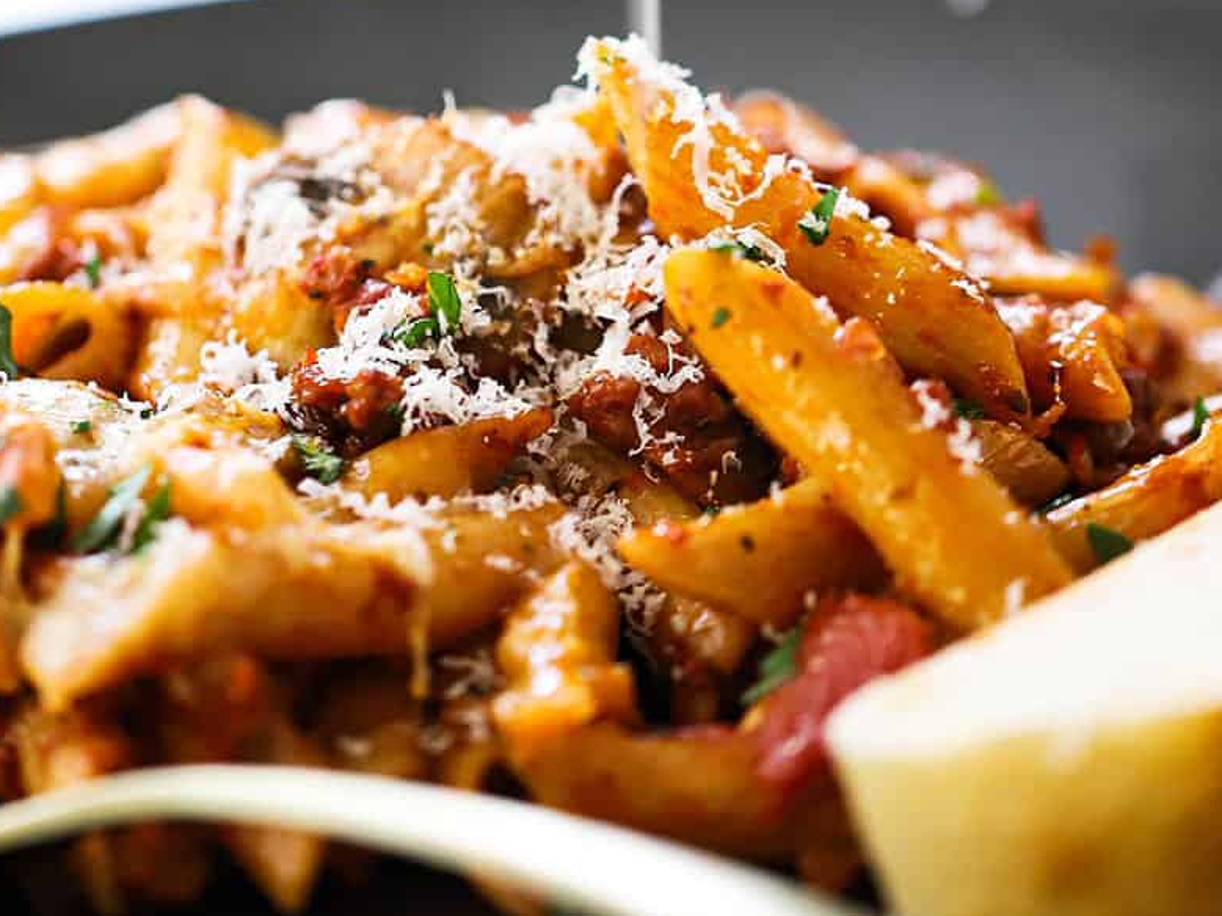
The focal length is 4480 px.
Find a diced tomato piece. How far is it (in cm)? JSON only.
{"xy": [832, 678], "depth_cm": 42.2}
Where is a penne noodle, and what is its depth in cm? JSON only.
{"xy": [865, 441], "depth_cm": 43.3}
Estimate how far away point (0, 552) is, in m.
0.428
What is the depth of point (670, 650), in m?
0.445
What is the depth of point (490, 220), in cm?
47.8
